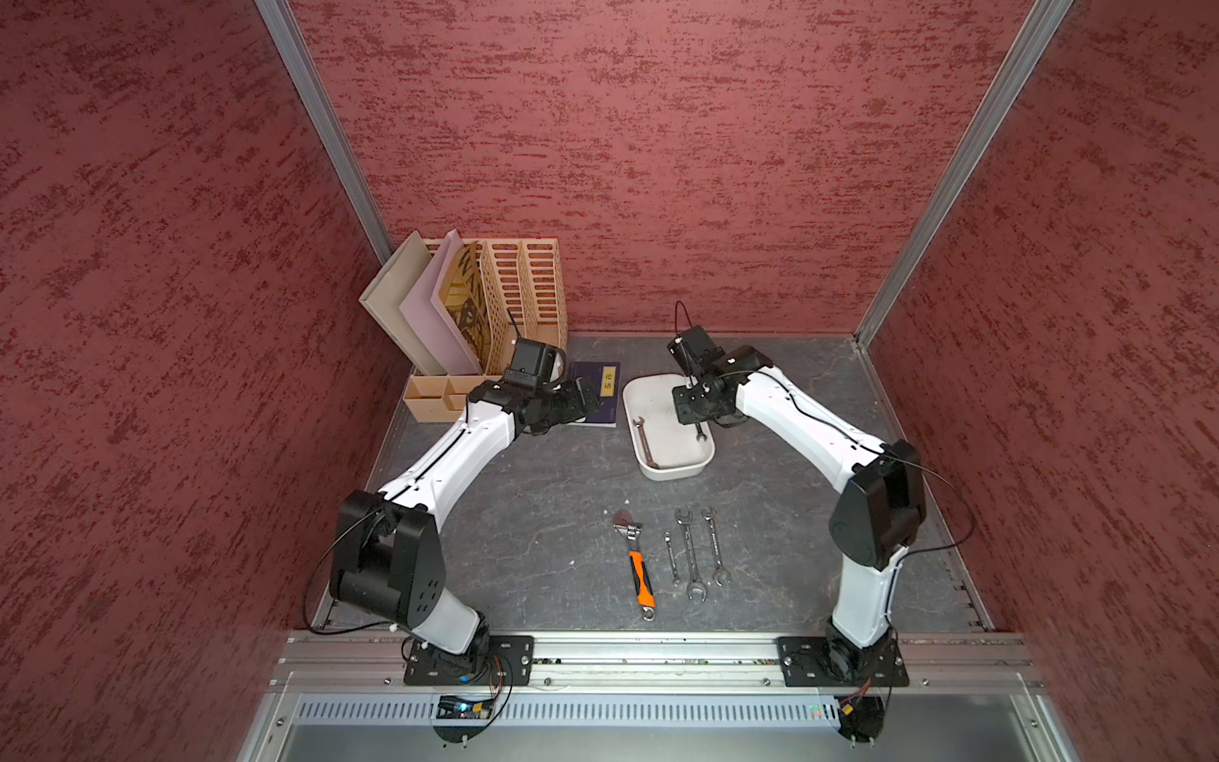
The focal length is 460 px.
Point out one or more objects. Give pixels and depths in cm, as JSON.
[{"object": "medium silver combination wrench", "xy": [722, 574], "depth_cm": 84.4}, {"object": "large silver combination wrench", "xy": [698, 591], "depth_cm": 82.7}, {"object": "small silver combination wrench", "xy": [677, 579], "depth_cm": 84.1}, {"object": "orange handled adjustable wrench", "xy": [625, 524], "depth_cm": 89.7}, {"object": "aluminium front rail", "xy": [974, 660], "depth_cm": 77.4}, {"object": "yellow patterned book", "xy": [466, 298], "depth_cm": 100.9}]
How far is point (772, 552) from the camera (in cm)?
87.8
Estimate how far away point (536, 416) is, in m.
0.667
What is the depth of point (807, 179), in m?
0.934
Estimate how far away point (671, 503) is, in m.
0.935
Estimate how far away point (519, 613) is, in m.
0.803
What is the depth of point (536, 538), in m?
0.888
